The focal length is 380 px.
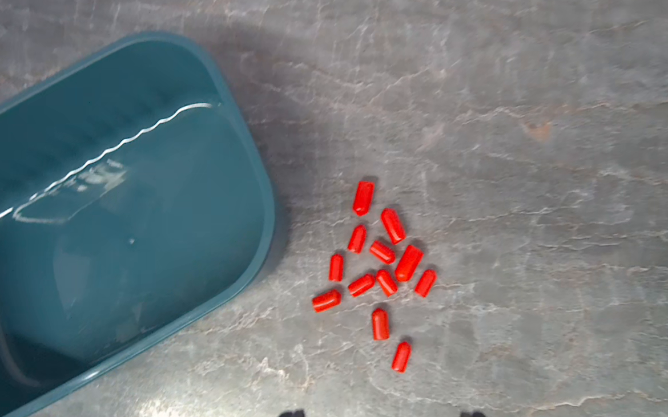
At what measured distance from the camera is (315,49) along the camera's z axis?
30.6cm

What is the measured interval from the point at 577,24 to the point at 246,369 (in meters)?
0.34

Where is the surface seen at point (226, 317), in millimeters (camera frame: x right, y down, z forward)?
(-74, 72, 280)

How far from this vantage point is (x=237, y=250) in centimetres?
28.5

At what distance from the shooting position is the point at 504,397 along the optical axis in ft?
0.78

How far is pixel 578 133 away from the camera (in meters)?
0.26

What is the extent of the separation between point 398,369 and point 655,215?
0.20 m

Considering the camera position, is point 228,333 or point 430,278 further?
point 228,333

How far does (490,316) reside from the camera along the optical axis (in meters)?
0.25

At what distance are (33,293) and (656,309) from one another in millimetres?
439

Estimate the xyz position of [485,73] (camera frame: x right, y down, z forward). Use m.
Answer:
(0.115, -0.094, 0.280)

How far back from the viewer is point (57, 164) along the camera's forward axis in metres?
0.31

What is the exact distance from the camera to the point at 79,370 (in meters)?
0.29

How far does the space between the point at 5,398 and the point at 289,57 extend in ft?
0.95

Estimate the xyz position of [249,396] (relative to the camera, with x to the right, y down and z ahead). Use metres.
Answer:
(-0.056, 0.120, 0.268)

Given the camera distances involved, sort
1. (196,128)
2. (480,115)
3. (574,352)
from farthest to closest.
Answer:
(196,128), (480,115), (574,352)

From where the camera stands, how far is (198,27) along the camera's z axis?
0.33 metres

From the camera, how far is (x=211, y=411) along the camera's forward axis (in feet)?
0.89

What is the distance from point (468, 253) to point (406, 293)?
0.05 metres

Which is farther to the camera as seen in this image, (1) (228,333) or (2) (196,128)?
(2) (196,128)

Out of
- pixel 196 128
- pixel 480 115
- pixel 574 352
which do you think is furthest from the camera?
pixel 196 128

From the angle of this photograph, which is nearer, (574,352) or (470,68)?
(574,352)

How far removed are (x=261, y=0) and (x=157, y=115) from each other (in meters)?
0.12
